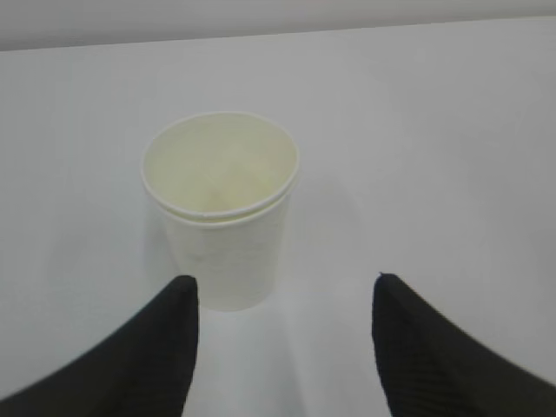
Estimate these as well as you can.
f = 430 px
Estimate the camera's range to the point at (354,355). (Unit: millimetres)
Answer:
209
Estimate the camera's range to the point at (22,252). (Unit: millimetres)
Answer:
252
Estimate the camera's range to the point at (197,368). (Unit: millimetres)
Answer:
204
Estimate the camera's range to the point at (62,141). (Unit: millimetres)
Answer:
332
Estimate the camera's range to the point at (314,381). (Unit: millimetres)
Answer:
200
